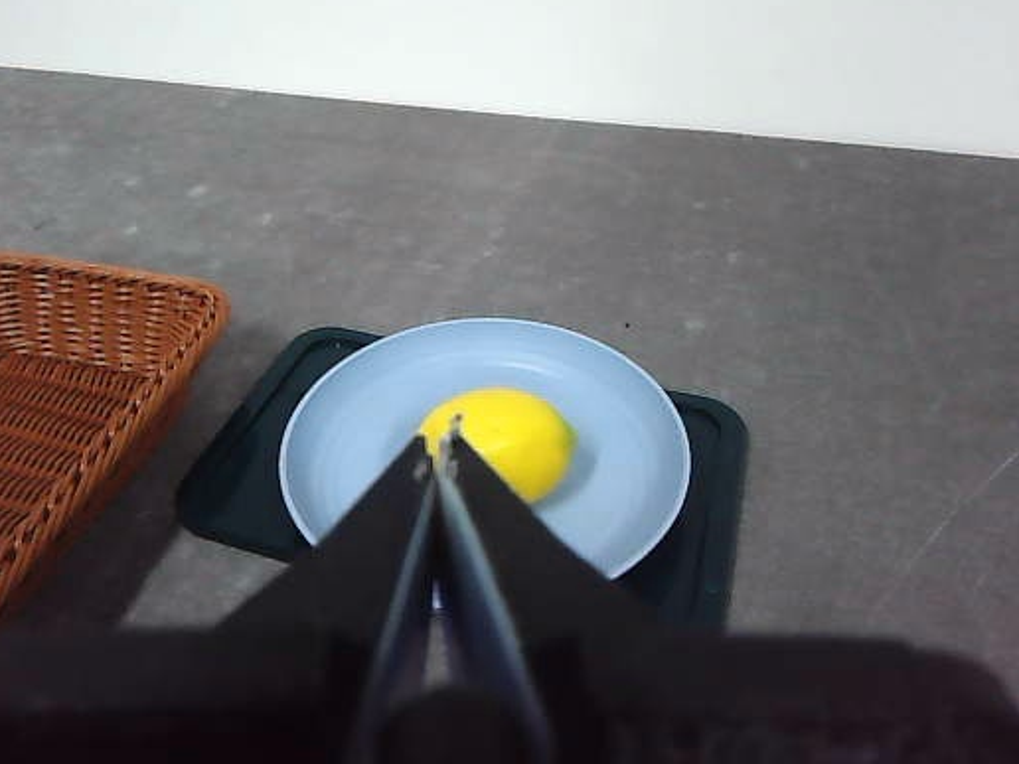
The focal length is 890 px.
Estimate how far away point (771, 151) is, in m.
0.730
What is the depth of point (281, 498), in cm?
44.7
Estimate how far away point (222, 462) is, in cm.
46.7
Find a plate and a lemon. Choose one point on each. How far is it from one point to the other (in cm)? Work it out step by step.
Plate: at (615, 502), depth ≈ 42.9 cm
Lemon: at (510, 427), depth ≈ 40.6 cm
Difference in the image plane ≈ 6.6 cm
Depth difference = 42.9 − 40.6 = 2.3 cm
Straight-line distance = √(difference in the image plane² + depth difference²) = √(6.6² + 2.3²) = 7.0 cm
